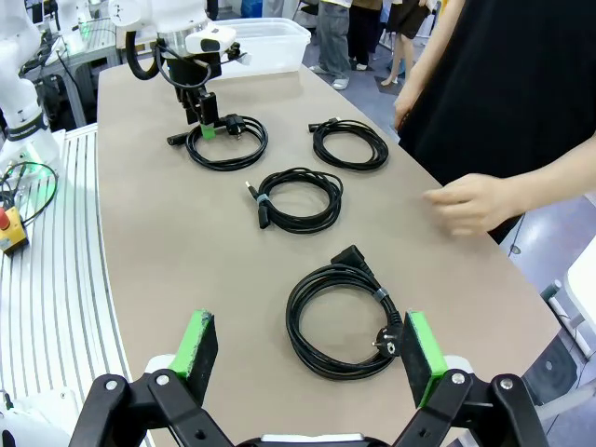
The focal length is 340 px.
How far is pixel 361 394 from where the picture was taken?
1.160ft

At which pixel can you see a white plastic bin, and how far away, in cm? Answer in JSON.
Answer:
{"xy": [270, 42], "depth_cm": 77.0}

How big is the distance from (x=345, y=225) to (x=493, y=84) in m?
0.412

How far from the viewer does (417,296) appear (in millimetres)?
448

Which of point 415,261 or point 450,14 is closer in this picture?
point 415,261

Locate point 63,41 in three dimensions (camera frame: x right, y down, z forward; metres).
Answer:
(-1.290, -1.043, 1.302)

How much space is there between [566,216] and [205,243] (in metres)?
2.673

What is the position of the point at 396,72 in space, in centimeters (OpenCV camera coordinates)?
(94.2, -156.3, 295.2)

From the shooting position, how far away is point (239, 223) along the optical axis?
0.503 metres

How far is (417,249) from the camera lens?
504mm

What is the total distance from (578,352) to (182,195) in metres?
1.986

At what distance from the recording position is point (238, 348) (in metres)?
0.377

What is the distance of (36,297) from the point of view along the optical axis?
519mm

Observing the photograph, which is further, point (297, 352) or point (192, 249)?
point (192, 249)

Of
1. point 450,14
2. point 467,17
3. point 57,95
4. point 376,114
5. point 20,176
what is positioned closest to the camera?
point 467,17

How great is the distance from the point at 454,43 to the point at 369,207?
0.408 m

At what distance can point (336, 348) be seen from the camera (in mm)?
389

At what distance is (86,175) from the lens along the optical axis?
0.753m
